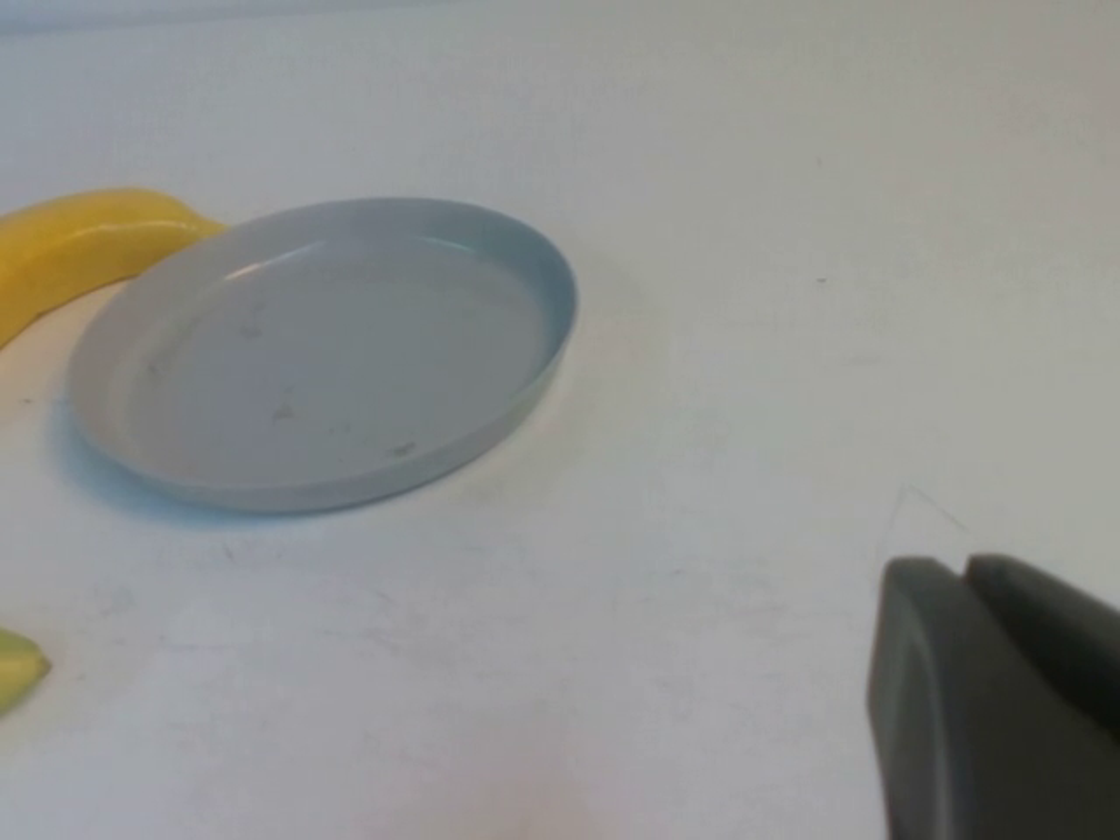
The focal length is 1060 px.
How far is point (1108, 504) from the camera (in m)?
0.330
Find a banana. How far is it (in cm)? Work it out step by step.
Location: (67, 245)
Edge pixels: (64, 197), (109, 282)
Size in pixels = sqrt((109 - 64)^2 + (282 - 197)^2) = 96 px
Physical size ≈ 4.2 cm
Depth = focal length * physical size / size in pixels = 1060 * 4.2 / 96 = 46.4 cm
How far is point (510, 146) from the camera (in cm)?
57.2
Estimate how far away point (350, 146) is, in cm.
58.7
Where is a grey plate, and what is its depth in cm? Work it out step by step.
Location: (324, 357)
Edge pixels: (73, 407), (574, 306)
Size in pixels = sqrt((574 - 73)^2 + (407 - 306)^2) = 511 px
Physical size ≈ 18.9 cm
Depth = focal length * physical size / size in pixels = 1060 * 18.9 / 511 = 39.2 cm
